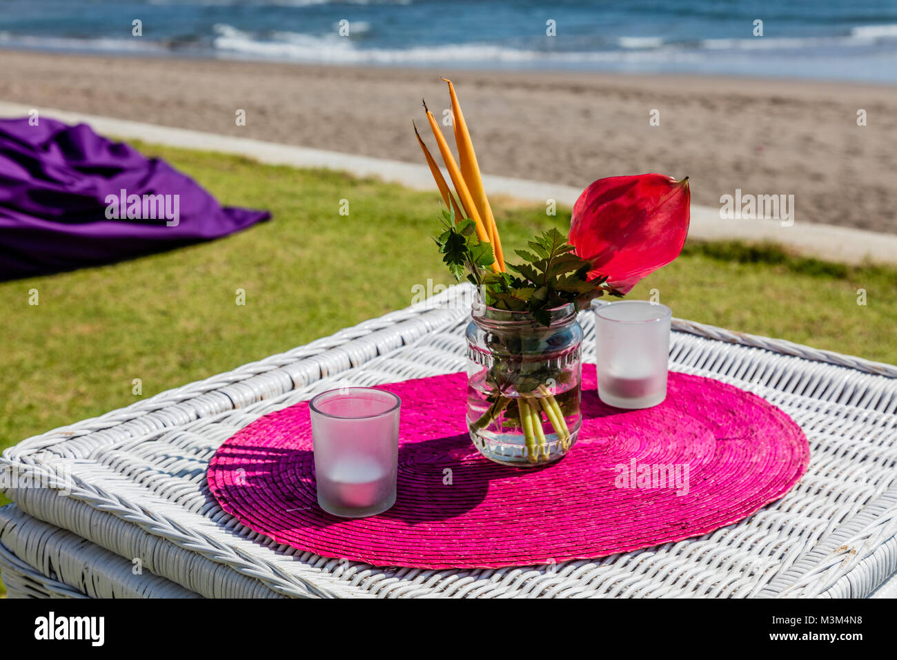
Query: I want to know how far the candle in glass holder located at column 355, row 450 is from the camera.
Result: 86.5 centimetres
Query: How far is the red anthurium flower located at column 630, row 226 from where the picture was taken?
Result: 85.0 centimetres
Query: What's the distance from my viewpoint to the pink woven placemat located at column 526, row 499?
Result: 91.0 centimetres
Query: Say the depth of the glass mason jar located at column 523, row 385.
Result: 88.7 centimetres
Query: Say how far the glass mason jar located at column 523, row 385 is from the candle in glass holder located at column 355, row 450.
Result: 11.4 centimetres
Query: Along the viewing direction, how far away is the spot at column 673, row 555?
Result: 86.2 centimetres
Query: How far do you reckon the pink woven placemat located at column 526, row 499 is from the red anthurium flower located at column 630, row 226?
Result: 19.3 centimetres
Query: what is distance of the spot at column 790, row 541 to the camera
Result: 87.3 centimetres
